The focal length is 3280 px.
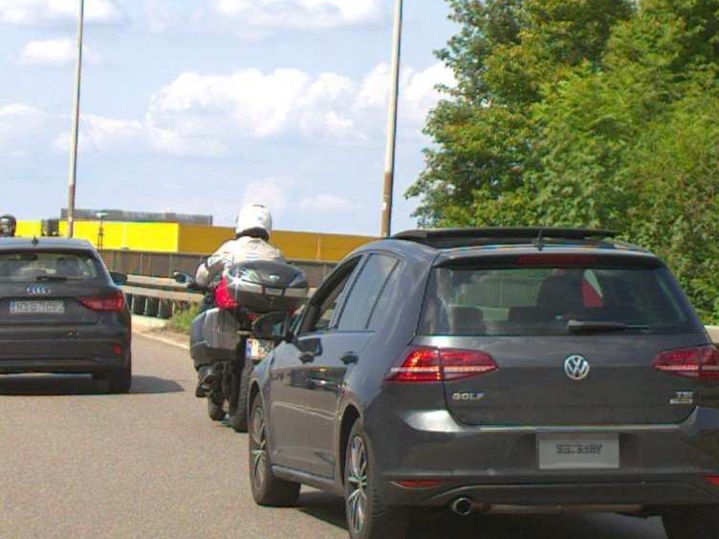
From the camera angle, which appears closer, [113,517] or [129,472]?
[113,517]

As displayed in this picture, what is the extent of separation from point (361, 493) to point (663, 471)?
2044 mm

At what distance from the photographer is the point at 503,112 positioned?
165ft

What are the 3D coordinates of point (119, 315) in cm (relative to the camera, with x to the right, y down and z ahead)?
(-210, 40, 2853)

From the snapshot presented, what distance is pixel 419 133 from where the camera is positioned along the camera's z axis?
50.6 m

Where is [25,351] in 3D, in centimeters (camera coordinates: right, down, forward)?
(-290, 71, 2840)

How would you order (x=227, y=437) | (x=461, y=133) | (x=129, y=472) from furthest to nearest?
(x=461, y=133), (x=227, y=437), (x=129, y=472)

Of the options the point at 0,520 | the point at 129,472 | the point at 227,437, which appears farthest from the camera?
the point at 227,437

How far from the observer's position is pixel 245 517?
56.3 feet

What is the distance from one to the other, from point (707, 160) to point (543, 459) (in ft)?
71.6

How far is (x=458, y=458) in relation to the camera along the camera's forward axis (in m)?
13.9

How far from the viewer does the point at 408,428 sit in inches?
582

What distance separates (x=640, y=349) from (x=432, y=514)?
114 cm

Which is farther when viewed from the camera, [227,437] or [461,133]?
[461,133]

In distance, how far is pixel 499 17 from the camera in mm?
51650

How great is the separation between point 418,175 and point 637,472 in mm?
36598

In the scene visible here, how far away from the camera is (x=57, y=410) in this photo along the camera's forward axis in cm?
2676

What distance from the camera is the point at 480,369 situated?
1395 cm

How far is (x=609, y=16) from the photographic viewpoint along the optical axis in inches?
1908

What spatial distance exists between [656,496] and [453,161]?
36960 millimetres

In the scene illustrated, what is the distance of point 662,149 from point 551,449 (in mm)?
23516

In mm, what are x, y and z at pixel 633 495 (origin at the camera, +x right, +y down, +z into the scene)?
(1154, 950, 13923)

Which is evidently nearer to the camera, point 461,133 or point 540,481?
point 540,481
